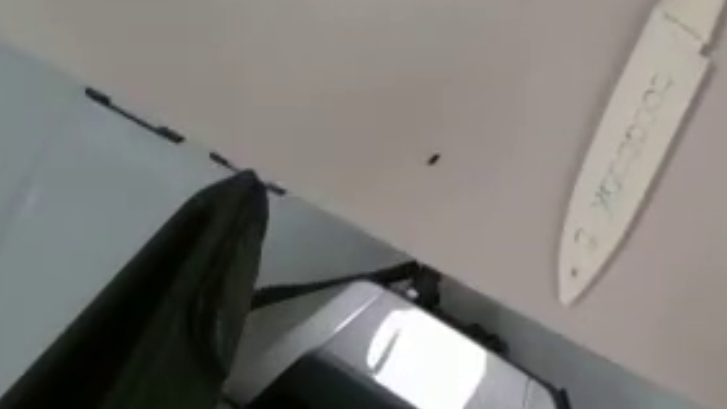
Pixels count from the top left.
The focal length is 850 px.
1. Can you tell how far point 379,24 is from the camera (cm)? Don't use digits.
Thirty-three centimetres
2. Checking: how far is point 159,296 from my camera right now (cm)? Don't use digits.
Ten centimetres
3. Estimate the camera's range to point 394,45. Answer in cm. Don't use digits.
Thirty-two centimetres
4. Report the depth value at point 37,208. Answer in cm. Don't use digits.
One hundred thirty centimetres
